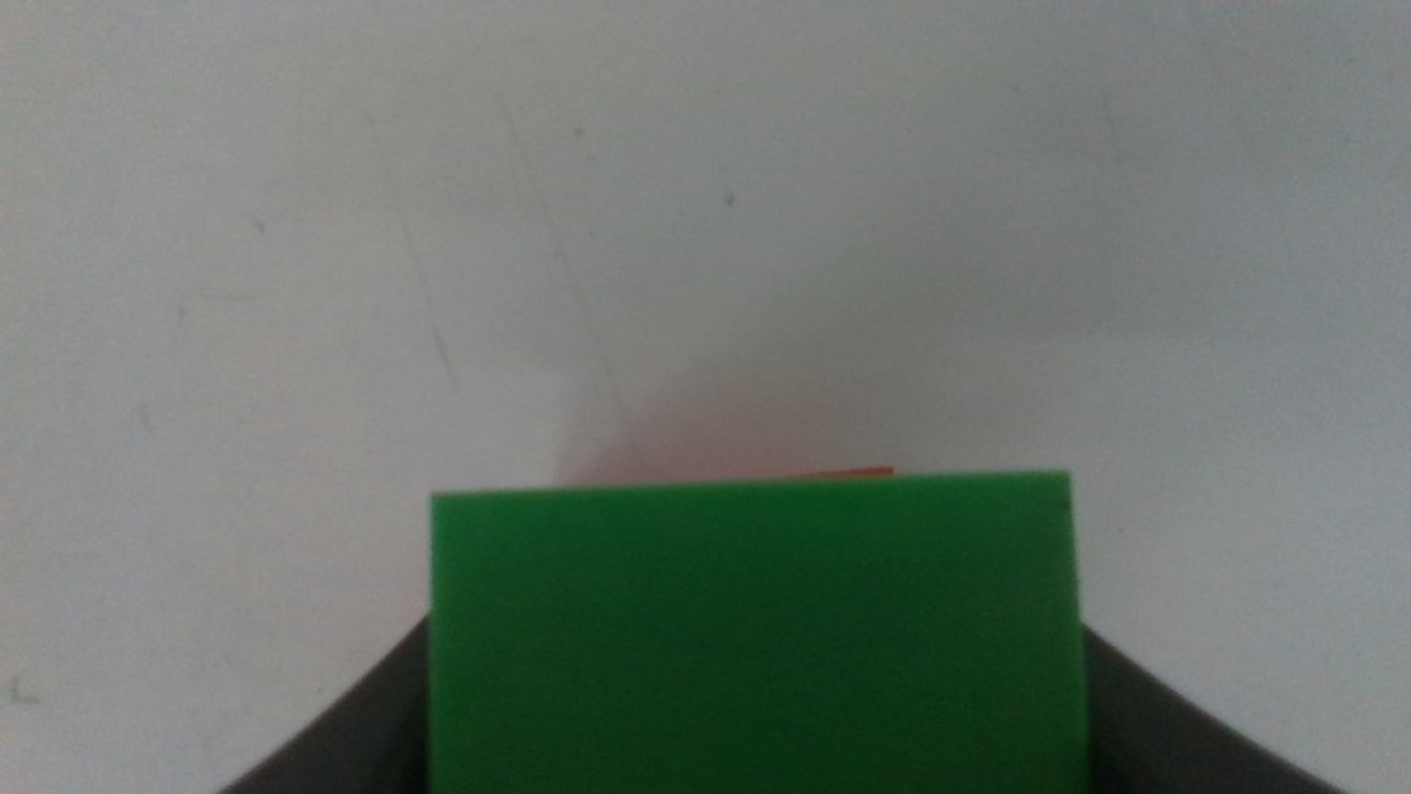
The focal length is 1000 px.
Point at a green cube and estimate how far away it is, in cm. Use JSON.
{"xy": [748, 640], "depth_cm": 8.2}
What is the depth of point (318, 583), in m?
0.17
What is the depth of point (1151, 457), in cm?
17.6
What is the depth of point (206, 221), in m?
0.17
